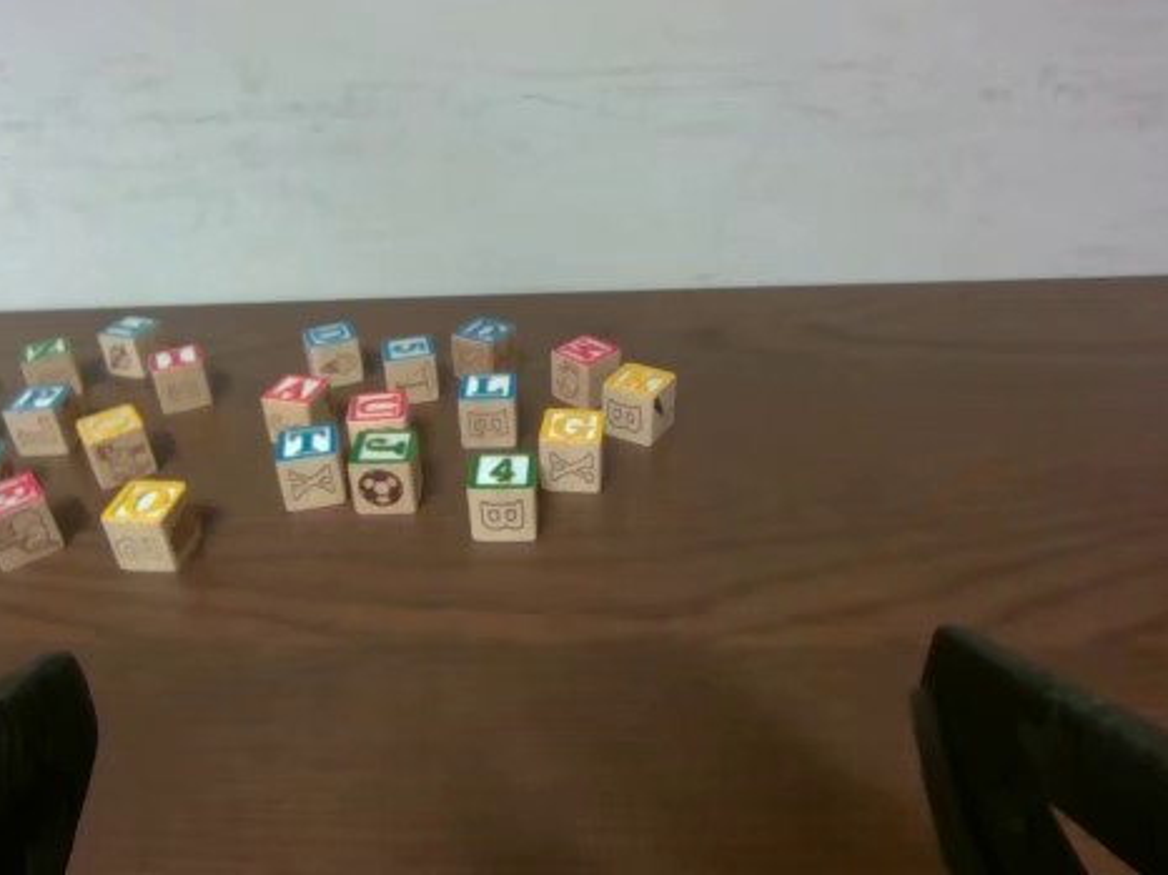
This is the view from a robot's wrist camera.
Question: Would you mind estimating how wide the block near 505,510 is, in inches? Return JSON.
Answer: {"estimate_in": 1}

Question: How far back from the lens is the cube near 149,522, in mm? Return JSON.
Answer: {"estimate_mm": 355}

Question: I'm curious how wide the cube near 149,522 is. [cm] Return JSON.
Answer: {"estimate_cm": 4}

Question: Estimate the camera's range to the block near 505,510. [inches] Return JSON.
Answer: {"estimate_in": 14}

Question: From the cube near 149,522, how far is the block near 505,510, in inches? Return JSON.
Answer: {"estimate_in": 6}

